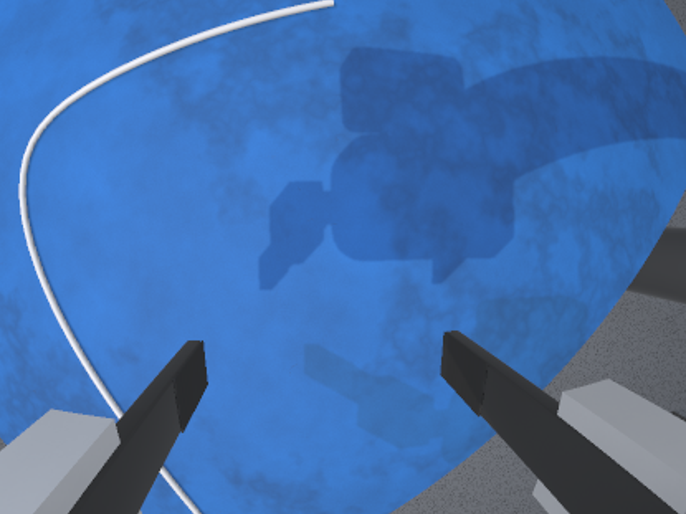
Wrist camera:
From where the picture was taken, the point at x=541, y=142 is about 21.4 centimeters away.
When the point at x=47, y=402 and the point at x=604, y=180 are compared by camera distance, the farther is the point at x=604, y=180.
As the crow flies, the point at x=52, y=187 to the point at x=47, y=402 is 15.3 centimeters.
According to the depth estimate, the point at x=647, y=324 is 136.6 centimeters from the camera.
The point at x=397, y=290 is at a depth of 20.8 centimeters.
